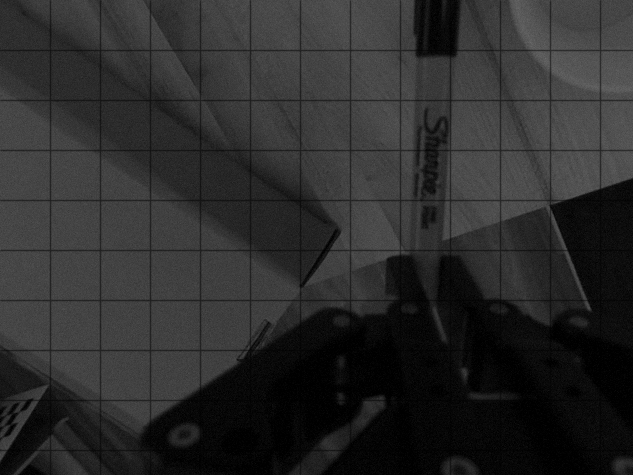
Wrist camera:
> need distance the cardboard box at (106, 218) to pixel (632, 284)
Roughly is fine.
approximately 125 centimetres
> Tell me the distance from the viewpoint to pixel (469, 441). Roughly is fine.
approximately 7 centimetres
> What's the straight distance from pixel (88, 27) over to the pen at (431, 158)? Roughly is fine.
approximately 33 centimetres
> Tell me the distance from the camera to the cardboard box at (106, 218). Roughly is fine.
approximately 33 centimetres
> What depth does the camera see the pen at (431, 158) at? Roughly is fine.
approximately 15 centimetres
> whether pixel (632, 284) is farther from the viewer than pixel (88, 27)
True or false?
true
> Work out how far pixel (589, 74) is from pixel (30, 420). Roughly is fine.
approximately 342 centimetres
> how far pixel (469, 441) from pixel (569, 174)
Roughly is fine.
approximately 28 centimetres
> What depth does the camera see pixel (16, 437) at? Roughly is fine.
approximately 289 centimetres
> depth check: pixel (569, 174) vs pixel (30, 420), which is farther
pixel (30, 420)
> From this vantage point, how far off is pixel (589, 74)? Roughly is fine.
approximately 19 centimetres
